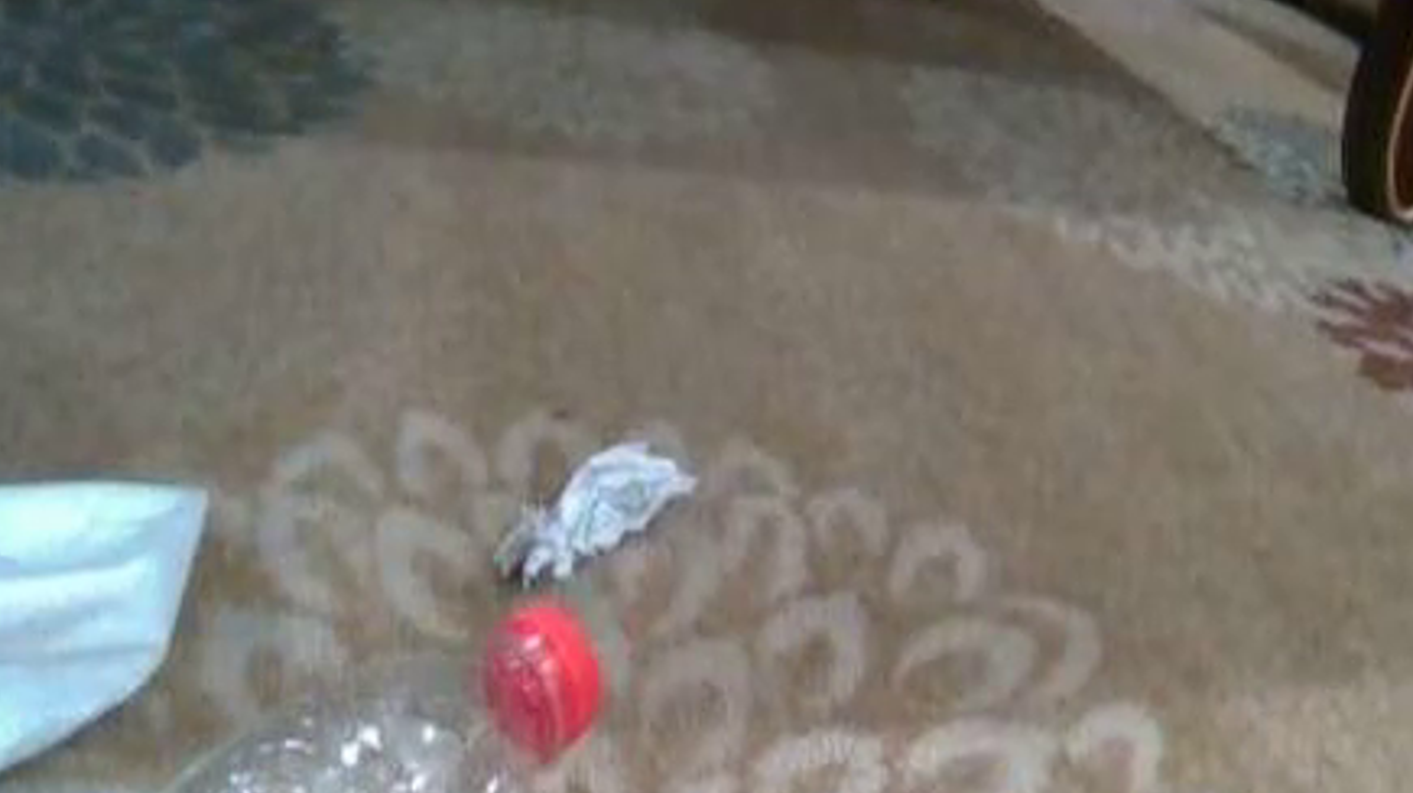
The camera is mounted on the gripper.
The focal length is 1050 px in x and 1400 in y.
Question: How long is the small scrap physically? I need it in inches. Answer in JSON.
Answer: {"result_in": 2.7}

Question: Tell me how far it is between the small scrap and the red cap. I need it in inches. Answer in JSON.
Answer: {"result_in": 4.3}

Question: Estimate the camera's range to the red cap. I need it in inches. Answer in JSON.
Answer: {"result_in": 11.0}

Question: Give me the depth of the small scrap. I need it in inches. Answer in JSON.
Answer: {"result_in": 15.0}

